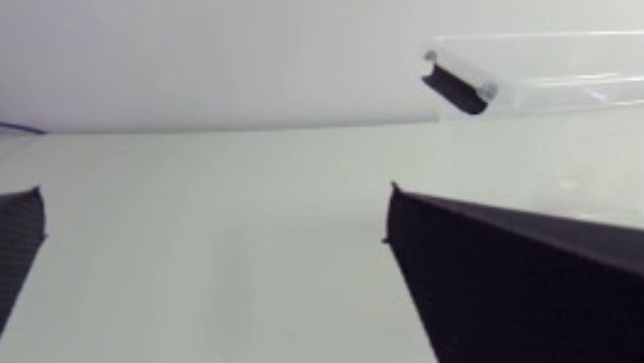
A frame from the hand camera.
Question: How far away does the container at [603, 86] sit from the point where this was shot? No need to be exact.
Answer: About 0.30 m

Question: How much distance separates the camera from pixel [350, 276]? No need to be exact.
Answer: About 0.45 m

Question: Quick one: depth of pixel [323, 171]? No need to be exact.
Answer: About 0.65 m

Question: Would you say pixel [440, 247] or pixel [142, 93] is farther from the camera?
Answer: Pixel [142, 93]

